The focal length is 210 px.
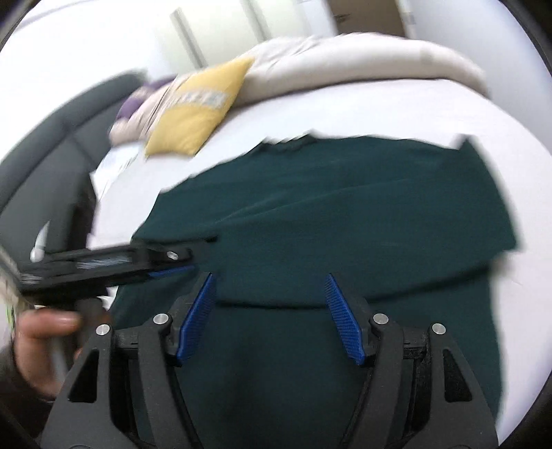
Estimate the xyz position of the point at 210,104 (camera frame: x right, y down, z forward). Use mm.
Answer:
(-199, -391, 577)

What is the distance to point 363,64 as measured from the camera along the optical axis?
57.6cm

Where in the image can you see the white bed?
(310, 110)

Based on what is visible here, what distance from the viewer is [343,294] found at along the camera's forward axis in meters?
0.100

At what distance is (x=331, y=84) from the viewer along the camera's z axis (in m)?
0.656

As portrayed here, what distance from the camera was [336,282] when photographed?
0.110m

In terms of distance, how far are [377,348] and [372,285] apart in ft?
0.334

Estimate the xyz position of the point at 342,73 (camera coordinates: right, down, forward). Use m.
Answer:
(0.256, -0.576, 0.619)

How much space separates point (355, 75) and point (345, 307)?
847 millimetres

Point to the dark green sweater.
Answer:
[328, 214]

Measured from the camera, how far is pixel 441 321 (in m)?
0.115

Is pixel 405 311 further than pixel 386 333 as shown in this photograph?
Yes

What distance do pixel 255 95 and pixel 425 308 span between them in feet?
2.846

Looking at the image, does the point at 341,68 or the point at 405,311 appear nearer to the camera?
the point at 405,311

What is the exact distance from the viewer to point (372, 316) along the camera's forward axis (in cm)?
7.9

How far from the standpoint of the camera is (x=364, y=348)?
0.214 ft

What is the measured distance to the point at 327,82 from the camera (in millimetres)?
654

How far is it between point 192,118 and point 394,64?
758 millimetres

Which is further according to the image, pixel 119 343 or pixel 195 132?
pixel 195 132
